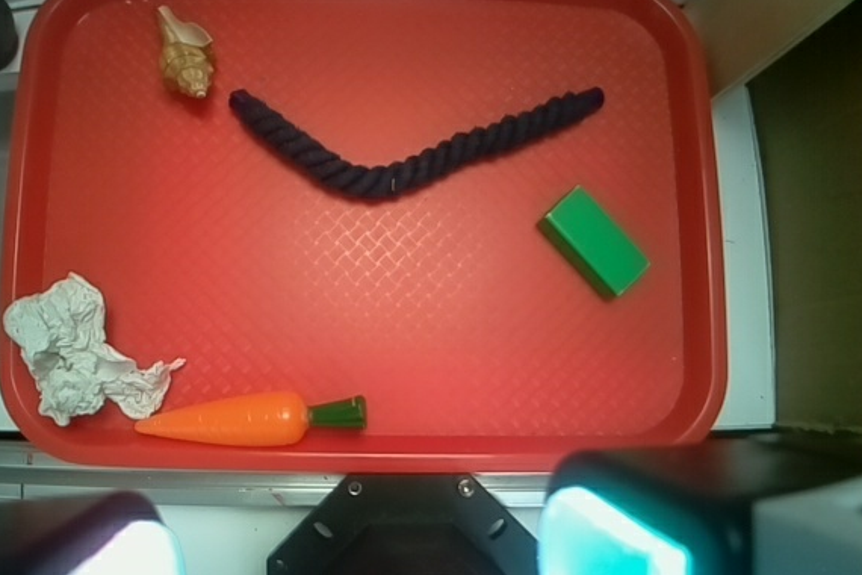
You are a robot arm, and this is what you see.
Quick check: width of the green block near column 595, row 239?
around 32 mm

Next: overall length of the green block near column 595, row 239.
around 62 mm

how far away is the red tray near column 363, row 448 from the camera in this shot
around 271 mm

The red tray near column 363, row 448 and the green block near column 595, row 239: distance?
around 172 mm

